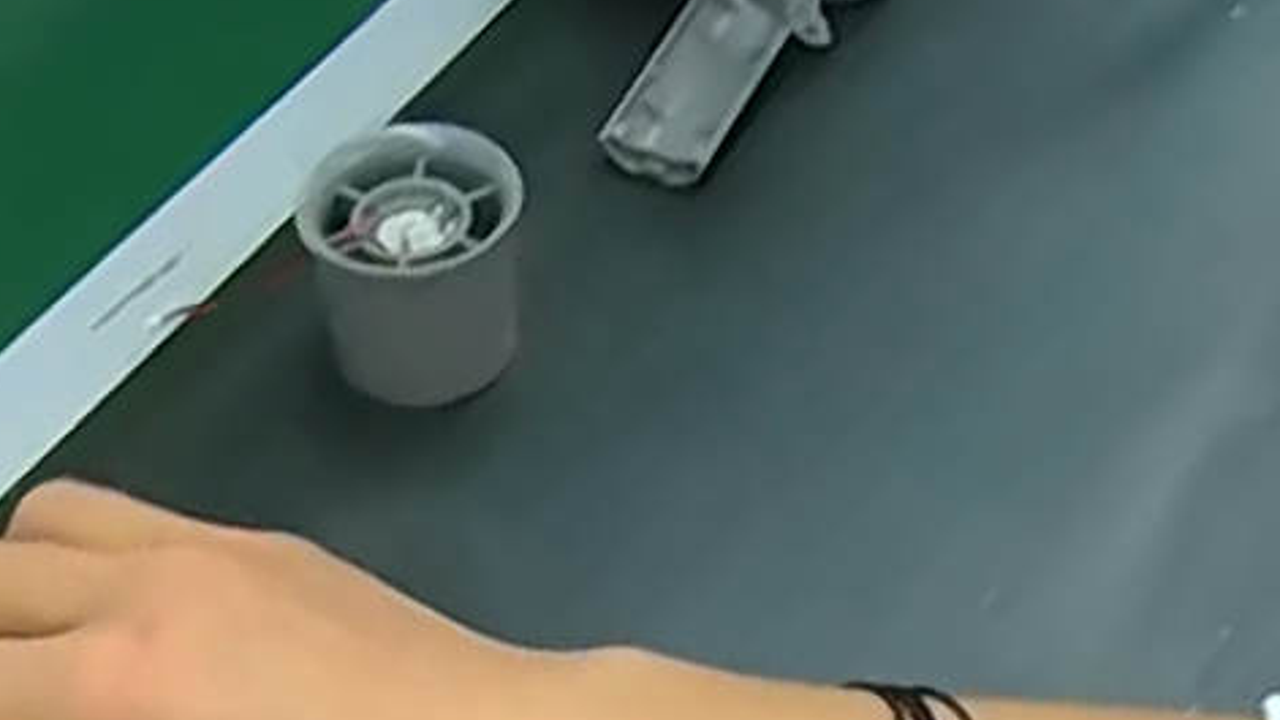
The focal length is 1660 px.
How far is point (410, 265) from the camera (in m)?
0.412
